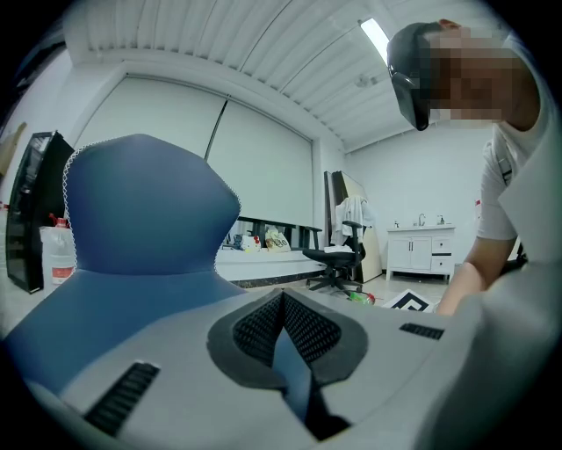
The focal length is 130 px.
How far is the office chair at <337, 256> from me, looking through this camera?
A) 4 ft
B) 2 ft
A
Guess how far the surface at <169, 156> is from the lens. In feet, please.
1 ft
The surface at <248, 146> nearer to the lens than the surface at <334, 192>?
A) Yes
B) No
A
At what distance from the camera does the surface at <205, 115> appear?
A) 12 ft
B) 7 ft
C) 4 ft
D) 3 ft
C
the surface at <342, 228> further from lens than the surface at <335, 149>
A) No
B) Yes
A
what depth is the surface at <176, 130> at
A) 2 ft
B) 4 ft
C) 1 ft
B
